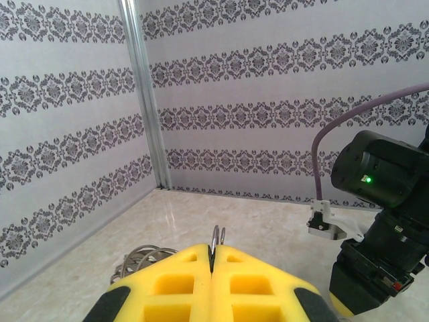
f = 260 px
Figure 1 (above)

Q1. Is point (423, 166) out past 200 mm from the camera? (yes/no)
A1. Yes.

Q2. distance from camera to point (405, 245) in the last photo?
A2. Approximately 258 mm.

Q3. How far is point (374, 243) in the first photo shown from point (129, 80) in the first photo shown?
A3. Around 727 mm, point to point.

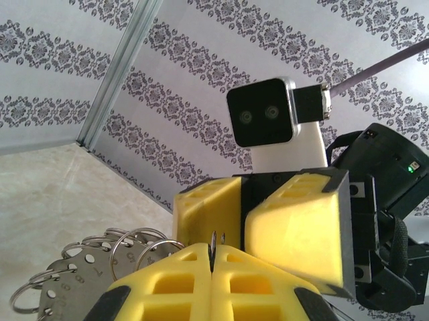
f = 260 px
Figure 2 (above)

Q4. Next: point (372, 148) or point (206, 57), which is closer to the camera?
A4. I'd say point (372, 148).

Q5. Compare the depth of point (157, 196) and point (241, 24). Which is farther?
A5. That would be point (157, 196).

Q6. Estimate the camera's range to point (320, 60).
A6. About 584 mm.

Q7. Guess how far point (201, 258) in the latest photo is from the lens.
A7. I'd estimate 80 mm.

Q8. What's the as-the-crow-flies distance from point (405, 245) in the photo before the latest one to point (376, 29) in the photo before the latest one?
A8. About 472 mm.

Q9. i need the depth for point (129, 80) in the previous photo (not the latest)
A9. Looks like 777 mm.

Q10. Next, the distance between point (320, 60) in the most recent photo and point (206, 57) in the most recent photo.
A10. It comes to 264 mm.

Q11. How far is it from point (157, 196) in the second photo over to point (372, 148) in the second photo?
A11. That's roughly 621 mm.

